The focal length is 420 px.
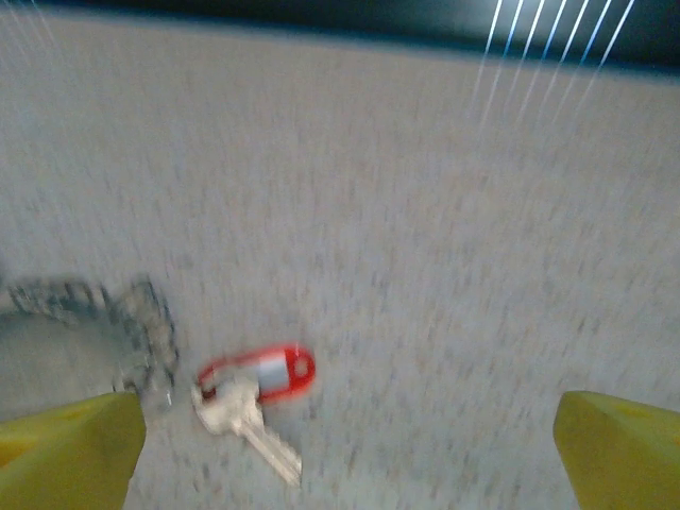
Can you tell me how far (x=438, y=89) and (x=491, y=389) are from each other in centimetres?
25.8

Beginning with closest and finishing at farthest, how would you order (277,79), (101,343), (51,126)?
(101,343), (51,126), (277,79)

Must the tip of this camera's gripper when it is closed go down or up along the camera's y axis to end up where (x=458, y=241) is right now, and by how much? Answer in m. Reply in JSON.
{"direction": "up", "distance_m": 0.044}

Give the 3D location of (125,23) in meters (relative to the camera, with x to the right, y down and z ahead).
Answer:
(-0.219, -0.239, 0.417)

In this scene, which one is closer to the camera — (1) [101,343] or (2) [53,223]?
(1) [101,343]

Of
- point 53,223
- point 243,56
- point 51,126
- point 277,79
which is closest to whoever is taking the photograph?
point 53,223

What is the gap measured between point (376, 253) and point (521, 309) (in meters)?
0.08

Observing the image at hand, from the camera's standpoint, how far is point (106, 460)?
0.08m

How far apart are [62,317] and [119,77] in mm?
241

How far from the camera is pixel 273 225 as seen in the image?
0.766 feet

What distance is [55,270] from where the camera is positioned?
208 mm

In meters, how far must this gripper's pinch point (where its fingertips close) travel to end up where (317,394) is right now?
0.08

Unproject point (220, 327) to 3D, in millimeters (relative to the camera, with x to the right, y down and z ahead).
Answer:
(-55, 31, 190)

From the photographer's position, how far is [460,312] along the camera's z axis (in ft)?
0.65

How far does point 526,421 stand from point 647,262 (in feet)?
0.41

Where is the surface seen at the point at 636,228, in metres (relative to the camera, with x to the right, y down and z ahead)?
(0.172, -0.018, 0.239)

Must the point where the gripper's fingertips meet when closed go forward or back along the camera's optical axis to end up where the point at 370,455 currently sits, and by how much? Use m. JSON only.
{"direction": "forward", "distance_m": 0.062}

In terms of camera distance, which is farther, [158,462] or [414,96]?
[414,96]

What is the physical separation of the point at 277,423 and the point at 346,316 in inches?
2.26

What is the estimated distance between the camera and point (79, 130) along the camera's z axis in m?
0.29

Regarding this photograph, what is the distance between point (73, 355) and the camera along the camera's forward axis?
0.586 feet

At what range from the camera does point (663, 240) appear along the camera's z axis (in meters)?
0.23

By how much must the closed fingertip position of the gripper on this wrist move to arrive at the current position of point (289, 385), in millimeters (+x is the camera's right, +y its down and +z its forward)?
(-23, 17, 79)

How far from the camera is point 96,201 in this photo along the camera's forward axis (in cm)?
24.3

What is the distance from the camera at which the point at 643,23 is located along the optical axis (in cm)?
37.3

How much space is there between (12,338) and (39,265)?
0.04m

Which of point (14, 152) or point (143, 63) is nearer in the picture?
point (14, 152)
